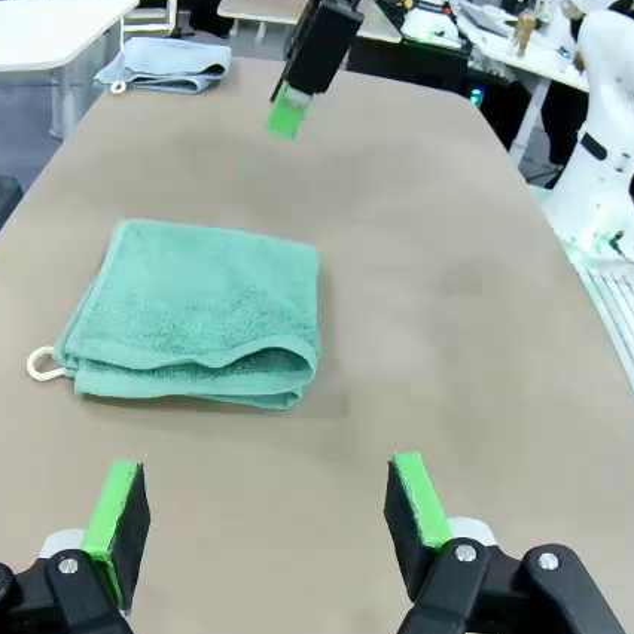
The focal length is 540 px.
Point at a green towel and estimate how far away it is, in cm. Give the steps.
Location: (200, 311)
Endpoints: (80, 305), (316, 322)
Apparent size = √((316 - 80)² + (322 - 305)²) = 237 px
Real size ≈ 18.5 cm
Depth = focal length × real size / apparent size = 540 × 18.5 / 237 = 42.2 cm
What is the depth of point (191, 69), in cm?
73.3
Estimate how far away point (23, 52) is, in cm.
83.8
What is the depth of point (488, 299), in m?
0.477
